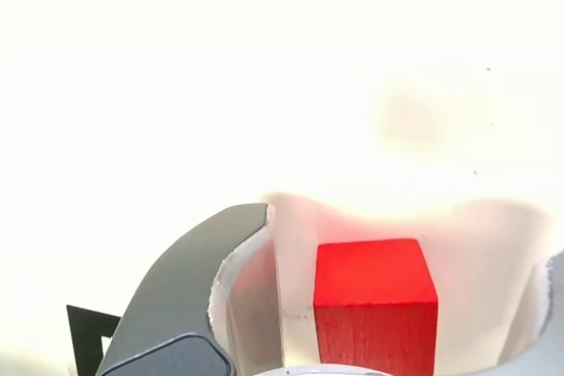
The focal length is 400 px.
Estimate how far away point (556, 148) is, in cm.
13.4
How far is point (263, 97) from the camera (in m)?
0.14
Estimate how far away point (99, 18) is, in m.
0.13
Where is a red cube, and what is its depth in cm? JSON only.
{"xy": [374, 305], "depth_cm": 12.1}
